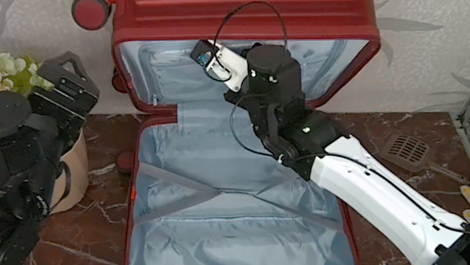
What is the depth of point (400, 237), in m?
0.543
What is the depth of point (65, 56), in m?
0.561
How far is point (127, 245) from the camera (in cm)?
86.7
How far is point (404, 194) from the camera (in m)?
0.547
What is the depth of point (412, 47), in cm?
112.9
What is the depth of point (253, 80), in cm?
61.3
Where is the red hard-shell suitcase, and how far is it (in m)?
(211, 201), 0.953 m
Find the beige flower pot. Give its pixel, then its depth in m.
(71, 178), 0.541 m
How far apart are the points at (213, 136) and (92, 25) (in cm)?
43.7
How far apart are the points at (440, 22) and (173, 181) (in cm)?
69.5
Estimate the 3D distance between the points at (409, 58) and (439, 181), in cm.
30.3
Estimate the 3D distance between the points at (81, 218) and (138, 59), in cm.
41.1
